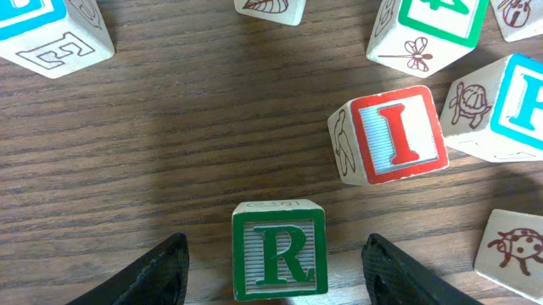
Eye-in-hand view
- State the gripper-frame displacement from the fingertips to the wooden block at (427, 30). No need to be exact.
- Should be 54 millimeters right, 69 millimeters up and 34 millimeters forward.
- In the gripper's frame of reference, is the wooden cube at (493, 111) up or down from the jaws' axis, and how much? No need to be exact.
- The gripper's vertical error to the wooden cube at (493, 111), expressed in its own frame, is 44 millimeters up.
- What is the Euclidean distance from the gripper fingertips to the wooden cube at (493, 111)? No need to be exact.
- 90 millimeters from the fingertips.
